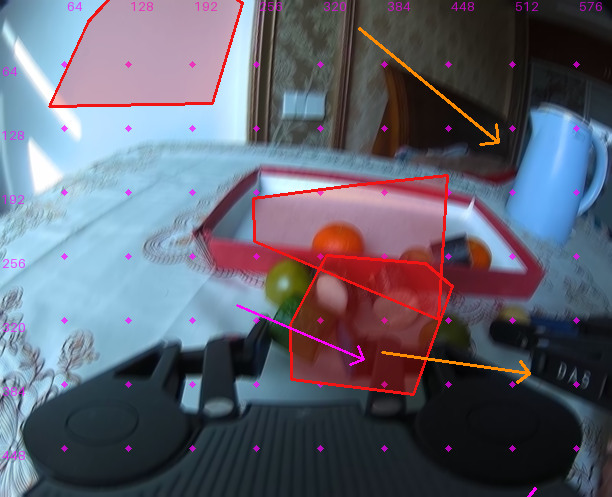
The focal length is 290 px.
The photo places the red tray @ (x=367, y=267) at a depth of 21.0 cm.
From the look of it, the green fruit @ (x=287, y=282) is 18.8 cm from the camera.
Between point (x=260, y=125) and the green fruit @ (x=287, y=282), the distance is 84.4 cm.
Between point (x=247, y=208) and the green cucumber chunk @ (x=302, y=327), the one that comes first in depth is the green cucumber chunk @ (x=302, y=327).
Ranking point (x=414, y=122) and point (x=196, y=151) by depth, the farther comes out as point (x=414, y=122).
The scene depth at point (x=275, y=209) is 33.8 cm.
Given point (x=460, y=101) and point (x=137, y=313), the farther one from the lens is point (x=460, y=101).
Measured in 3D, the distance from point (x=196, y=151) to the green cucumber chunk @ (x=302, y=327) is 56.6 cm.
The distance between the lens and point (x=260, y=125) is 89.0 cm.
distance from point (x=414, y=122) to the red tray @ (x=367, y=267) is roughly 125.6 cm
